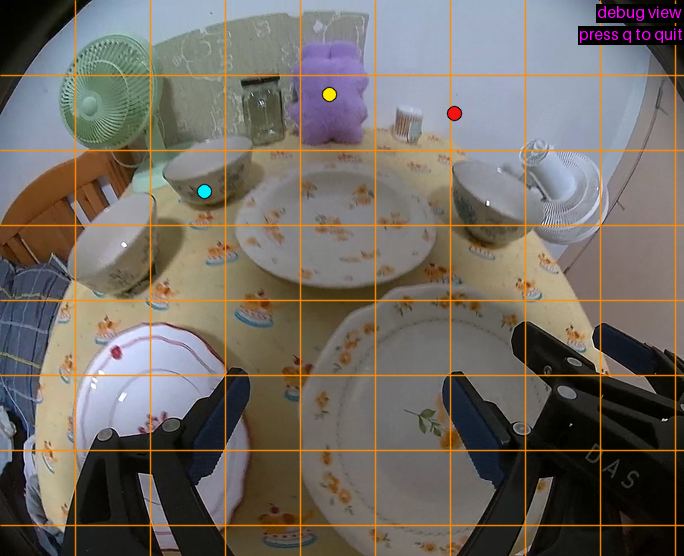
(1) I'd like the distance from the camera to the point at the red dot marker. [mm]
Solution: In camera coordinates, the point at the red dot marker has a depth of 473mm.
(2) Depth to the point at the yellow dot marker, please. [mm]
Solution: The point at the yellow dot marker appears at a camera distance of 346mm.
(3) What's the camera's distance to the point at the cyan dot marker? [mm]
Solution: The point at the cyan dot marker sits 256mm from the camera.
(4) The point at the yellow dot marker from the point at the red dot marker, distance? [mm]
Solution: The Euclidean distance from the point at the yellow dot marker to the point at the red dot marker measures 327mm.
